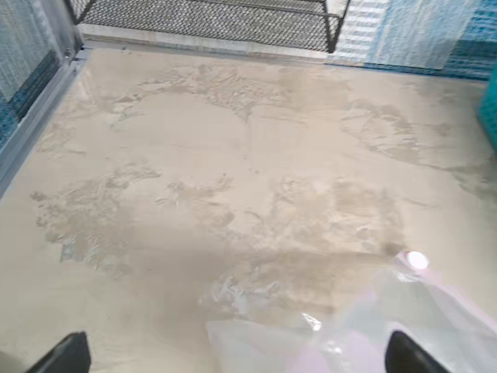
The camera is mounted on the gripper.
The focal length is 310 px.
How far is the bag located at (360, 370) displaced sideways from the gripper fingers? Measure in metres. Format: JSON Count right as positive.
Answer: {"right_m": 0.097}
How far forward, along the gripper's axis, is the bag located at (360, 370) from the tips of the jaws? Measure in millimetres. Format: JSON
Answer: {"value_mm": 87}
